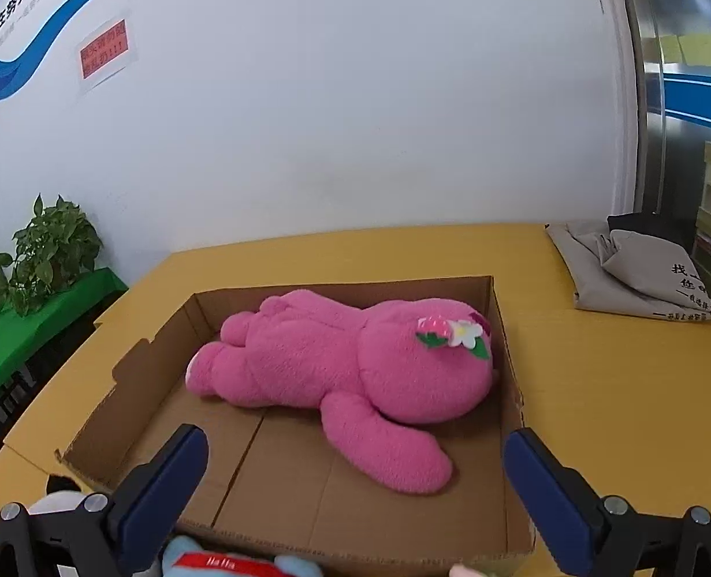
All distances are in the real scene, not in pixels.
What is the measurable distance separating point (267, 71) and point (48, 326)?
3.342ft

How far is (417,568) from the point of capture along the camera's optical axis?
16.5cm

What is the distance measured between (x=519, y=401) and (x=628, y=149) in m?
0.823

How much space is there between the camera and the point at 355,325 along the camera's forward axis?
35.6 centimetres

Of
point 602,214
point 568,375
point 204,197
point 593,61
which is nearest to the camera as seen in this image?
point 568,375

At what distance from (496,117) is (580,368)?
1.959 ft

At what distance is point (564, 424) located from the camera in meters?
0.318

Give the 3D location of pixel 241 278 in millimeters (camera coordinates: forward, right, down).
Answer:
(754, -249, -24)

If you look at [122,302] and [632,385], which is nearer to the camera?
[632,385]

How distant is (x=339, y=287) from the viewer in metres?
0.470

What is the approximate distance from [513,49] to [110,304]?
1.495 meters

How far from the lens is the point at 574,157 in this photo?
0.710m

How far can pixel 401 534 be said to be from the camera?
0.242 metres

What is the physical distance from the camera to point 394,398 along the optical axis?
299 millimetres

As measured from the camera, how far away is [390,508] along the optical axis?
0.264 metres

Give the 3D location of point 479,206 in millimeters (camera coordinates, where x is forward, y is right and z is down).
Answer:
(826, 303, -207)

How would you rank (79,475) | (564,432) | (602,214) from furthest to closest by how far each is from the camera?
(602,214) → (564,432) → (79,475)

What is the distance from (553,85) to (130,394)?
1.001 m

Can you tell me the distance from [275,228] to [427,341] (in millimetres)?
757

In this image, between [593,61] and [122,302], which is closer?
[593,61]

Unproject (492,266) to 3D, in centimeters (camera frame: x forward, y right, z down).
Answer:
(64.1, 26.1, -4.6)

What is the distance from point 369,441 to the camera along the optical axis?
288 mm

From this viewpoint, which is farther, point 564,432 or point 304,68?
point 304,68
